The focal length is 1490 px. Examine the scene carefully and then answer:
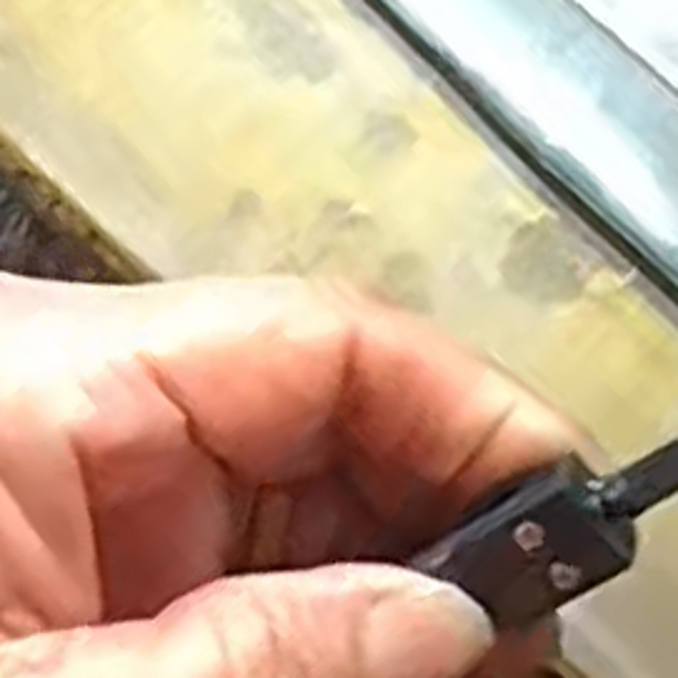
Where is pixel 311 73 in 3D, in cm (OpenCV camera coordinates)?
(-0.4, -4.2, 23.6)

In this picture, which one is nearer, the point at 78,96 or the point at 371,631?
the point at 371,631

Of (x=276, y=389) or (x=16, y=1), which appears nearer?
(x=276, y=389)

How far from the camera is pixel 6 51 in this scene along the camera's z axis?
23.9cm

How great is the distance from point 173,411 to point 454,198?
8.6 centimetres

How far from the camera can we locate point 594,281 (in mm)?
225

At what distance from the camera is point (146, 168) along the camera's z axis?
0.234 metres

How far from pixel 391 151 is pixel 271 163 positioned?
19 mm

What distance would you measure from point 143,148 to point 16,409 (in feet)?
0.293

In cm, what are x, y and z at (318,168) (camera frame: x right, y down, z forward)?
(-0.3, -2.7, 23.2)

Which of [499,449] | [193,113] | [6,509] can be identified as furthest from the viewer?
[193,113]

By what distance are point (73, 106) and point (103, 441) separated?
0.097 metres

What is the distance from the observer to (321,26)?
0.779 ft

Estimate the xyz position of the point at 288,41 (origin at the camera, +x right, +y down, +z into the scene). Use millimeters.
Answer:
(-8, -48, 237)

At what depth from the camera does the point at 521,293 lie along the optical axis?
226 mm

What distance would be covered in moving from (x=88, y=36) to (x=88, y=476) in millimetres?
106

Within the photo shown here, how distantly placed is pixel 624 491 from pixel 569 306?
0.202 feet

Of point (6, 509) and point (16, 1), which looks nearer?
point (6, 509)

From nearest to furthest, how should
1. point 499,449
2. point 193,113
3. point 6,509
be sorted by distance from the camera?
1. point 6,509
2. point 499,449
3. point 193,113

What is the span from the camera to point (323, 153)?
9.15 inches

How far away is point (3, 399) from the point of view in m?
0.154

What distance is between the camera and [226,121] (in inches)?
9.21

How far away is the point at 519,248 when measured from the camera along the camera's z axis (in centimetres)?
22.7
